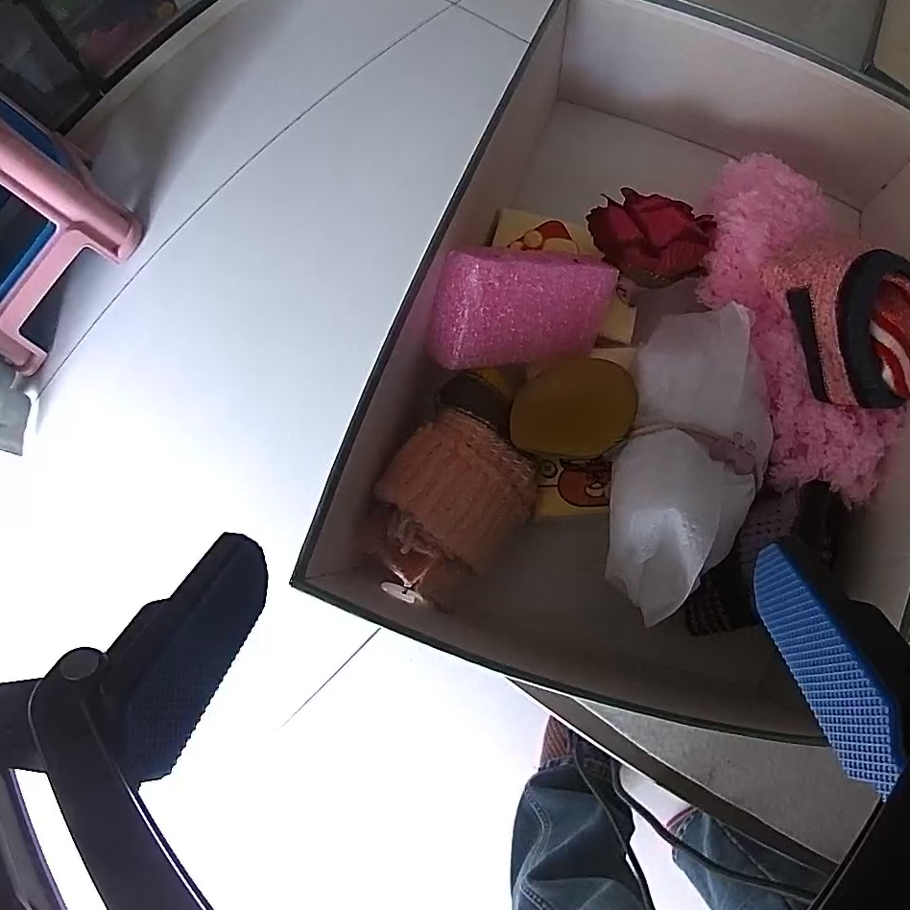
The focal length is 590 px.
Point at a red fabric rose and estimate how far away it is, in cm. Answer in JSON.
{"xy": [650, 238], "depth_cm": 21.9}
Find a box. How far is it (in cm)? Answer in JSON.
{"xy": [634, 86], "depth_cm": 27.1}
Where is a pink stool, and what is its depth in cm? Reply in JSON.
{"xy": [26, 225], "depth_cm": 81.4}
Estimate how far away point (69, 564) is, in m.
0.71
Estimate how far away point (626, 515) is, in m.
0.17
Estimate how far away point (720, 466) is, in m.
0.18
